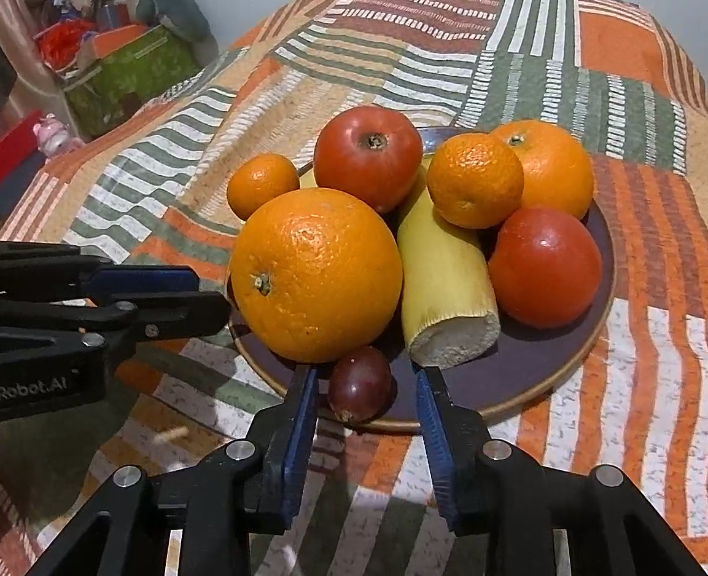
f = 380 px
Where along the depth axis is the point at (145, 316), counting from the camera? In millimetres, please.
118 millimeters
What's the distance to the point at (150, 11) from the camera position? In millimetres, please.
1021 millimeters
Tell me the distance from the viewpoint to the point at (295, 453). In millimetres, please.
81 millimeters
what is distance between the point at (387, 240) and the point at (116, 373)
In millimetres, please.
152 millimeters
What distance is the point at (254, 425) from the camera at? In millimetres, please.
91 millimeters
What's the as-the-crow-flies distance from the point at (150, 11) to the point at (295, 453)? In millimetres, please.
1646 millimeters
